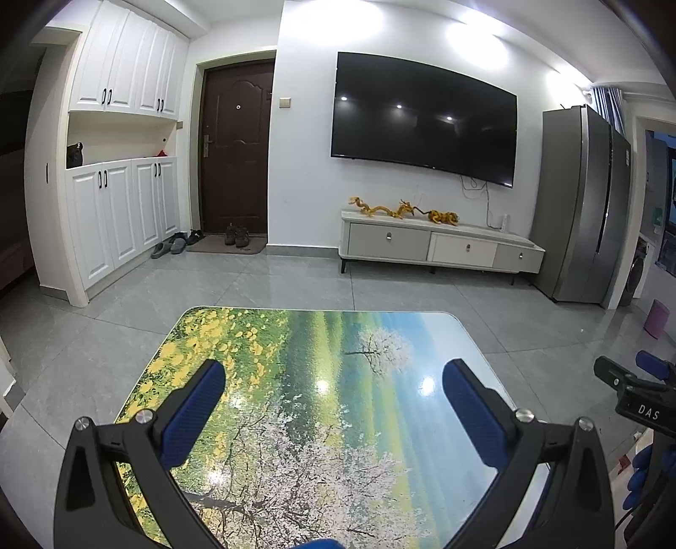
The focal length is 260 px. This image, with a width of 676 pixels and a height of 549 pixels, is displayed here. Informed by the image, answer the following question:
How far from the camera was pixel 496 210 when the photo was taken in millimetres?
1930

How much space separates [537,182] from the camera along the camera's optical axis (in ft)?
5.813

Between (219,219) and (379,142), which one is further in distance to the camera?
(219,219)

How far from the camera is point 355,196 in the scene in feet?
6.347

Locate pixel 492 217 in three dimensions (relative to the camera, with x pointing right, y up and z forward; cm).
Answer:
(140.8, 60.3, 195.7)

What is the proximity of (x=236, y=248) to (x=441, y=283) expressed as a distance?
1.809 m

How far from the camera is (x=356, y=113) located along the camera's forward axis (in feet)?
5.222

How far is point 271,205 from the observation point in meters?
1.993

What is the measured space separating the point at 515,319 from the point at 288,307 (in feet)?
4.848

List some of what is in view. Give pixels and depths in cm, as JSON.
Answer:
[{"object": "table", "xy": [321, 422], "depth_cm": 29.3}]

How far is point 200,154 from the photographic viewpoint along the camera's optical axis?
231.8 cm

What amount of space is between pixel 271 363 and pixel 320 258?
1792 millimetres

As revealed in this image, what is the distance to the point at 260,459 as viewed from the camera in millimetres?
238

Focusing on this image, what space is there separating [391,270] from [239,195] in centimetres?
175.8

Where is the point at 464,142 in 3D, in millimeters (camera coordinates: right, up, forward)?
(1026, 1128, 1640)

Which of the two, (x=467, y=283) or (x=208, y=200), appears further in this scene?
(x=208, y=200)

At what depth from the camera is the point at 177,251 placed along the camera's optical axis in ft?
6.991

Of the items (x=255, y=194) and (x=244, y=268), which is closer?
(x=244, y=268)
